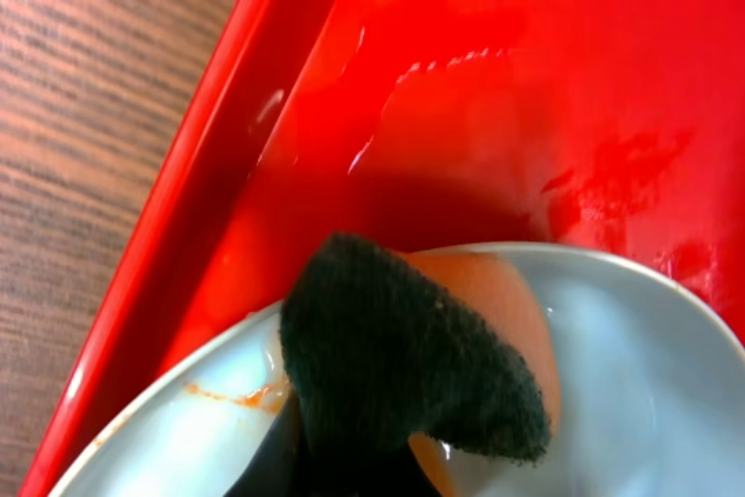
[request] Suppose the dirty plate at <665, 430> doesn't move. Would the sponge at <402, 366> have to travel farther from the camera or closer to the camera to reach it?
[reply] farther
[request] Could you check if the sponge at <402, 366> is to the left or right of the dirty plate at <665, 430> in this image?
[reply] left
